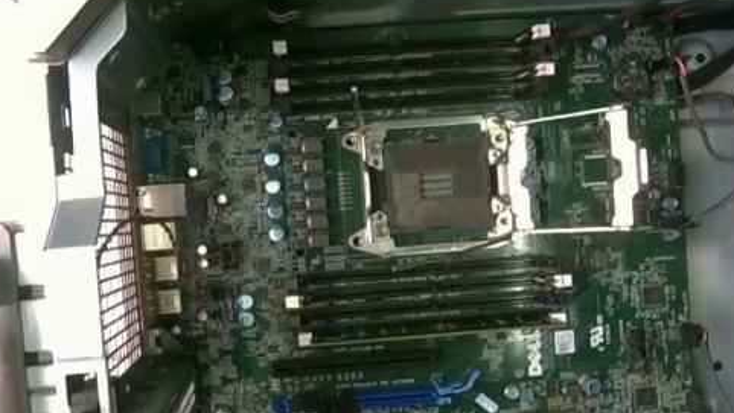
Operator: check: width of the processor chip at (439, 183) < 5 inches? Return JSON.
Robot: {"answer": true}
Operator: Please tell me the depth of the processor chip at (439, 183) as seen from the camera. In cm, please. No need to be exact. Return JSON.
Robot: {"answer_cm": 34}
